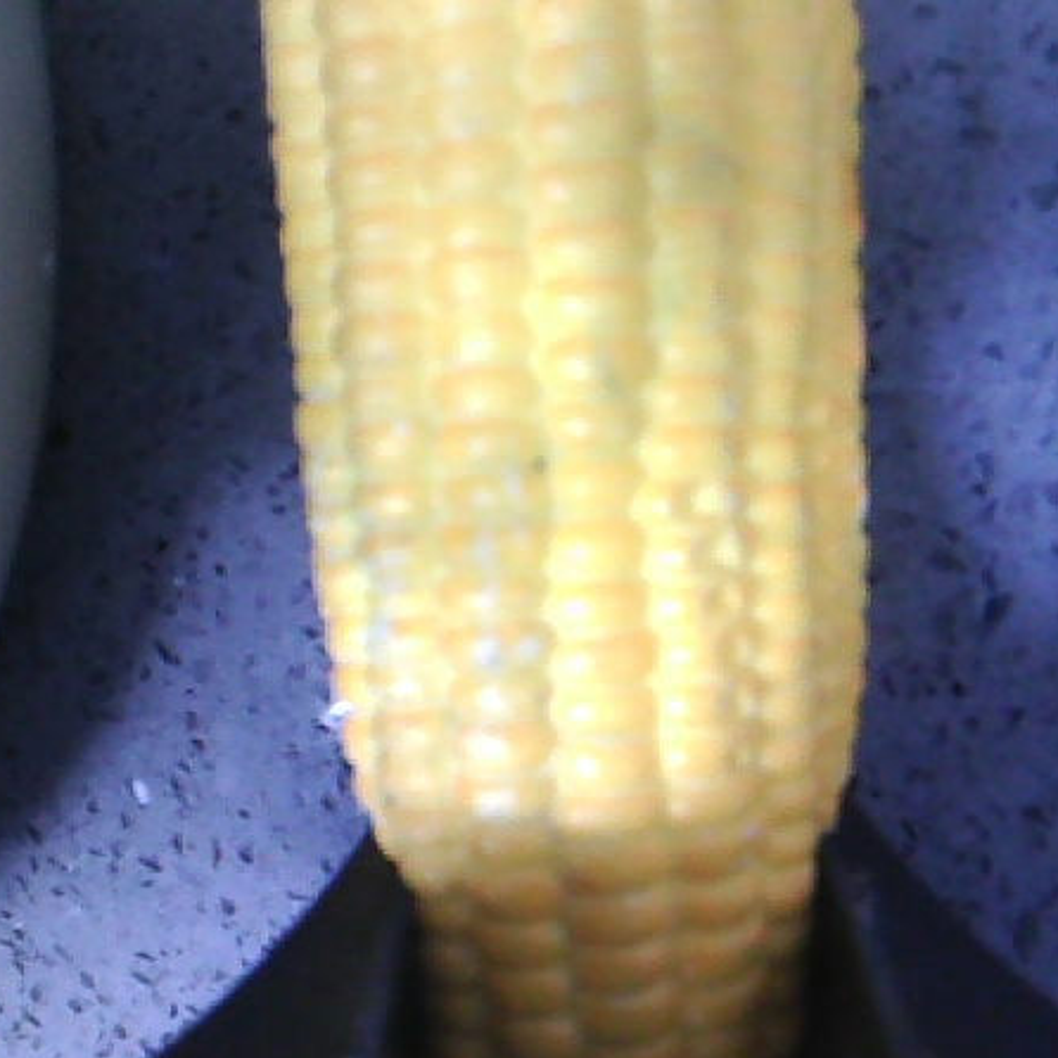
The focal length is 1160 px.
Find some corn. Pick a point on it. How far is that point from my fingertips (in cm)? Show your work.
Where the fingertips would meet: pixel (592, 859), depth ≈ 11.7 cm
Corn: pixel (577, 475), depth ≈ 7.9 cm
Forward = object depth - fingertip depth = 7.9 - 11.7 = -3.8 cm
Right of the fingertips ≈ -0.1 cm
Down from the fingertips ≈ -3.6 cm
Distance = √(forward² + right² + down²) = √((-3.8)² + (-0.1)² + (-3.6)²) = 5.2 cm
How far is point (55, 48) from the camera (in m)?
0.145
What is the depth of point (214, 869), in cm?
14.8
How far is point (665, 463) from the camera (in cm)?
7.9
